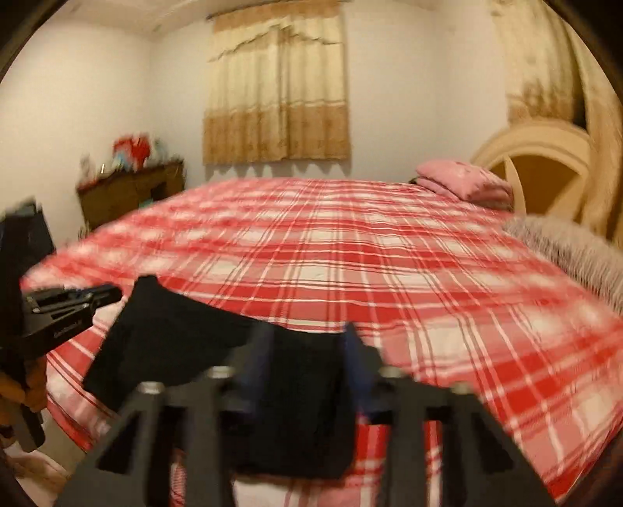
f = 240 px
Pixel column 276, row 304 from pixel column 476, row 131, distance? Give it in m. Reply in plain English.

Between pixel column 276, row 304 and pixel column 476, row 131, the distance is 1.93 m.

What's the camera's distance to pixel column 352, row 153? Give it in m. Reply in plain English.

From the look of it, pixel column 352, row 153 is 2.06 m from the camera.

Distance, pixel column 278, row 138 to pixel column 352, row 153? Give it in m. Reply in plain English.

From pixel column 278, row 138 to pixel column 352, row 153 it is 0.72 m.

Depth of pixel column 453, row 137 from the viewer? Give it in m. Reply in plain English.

Pixel column 453, row 137 is at a depth of 1.62 m.

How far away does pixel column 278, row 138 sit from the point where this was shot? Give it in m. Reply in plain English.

The camera sees pixel column 278, row 138 at a depth of 2.01 m.

